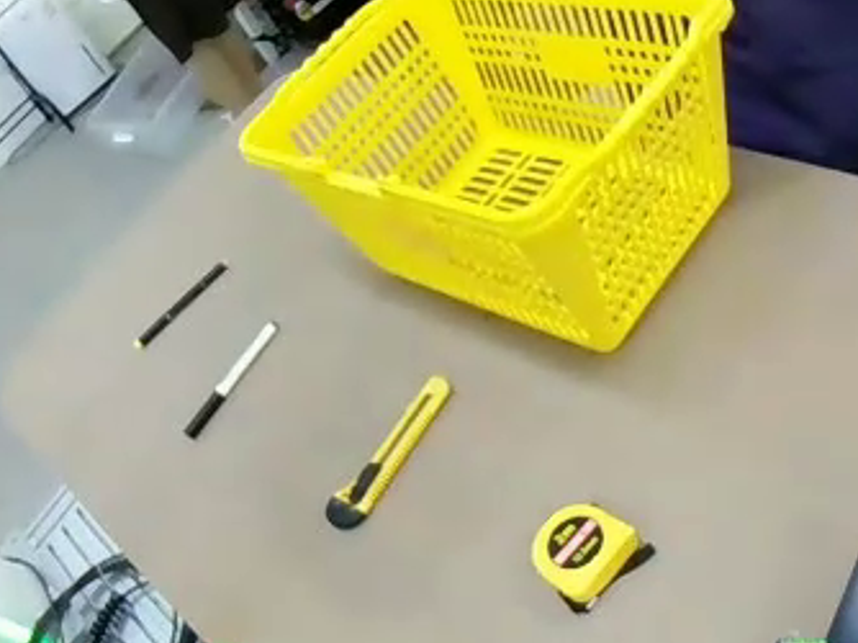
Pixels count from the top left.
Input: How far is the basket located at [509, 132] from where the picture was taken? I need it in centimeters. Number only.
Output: 90.2
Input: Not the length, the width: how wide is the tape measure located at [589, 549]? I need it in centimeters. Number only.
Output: 6.0
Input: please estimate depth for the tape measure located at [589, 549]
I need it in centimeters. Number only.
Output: 59.9
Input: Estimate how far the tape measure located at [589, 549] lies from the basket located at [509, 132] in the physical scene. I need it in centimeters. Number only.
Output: 46.6
